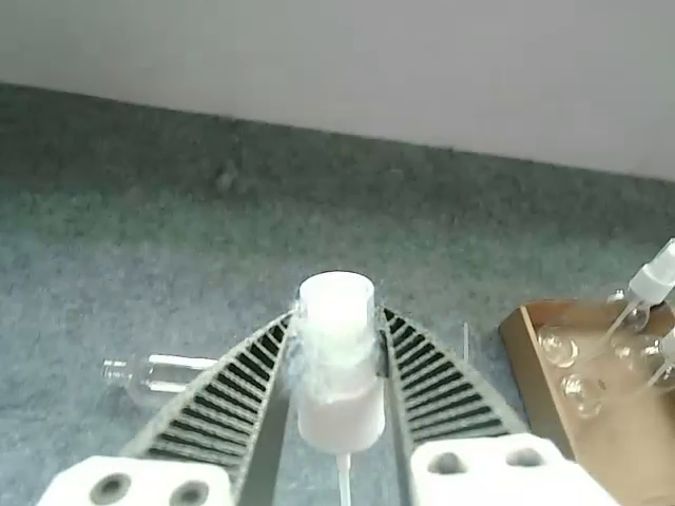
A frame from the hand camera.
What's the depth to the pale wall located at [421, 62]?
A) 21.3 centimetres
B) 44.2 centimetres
B)

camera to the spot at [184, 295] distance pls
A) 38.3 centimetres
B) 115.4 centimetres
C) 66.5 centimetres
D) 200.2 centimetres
A)

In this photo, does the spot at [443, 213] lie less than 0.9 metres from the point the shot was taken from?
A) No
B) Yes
B)

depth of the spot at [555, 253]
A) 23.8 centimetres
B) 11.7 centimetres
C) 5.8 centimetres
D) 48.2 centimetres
D)

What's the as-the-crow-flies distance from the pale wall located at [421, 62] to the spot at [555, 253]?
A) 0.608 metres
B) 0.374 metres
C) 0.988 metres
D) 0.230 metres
D)

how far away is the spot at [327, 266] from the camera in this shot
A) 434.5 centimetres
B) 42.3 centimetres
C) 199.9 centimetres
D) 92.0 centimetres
B)

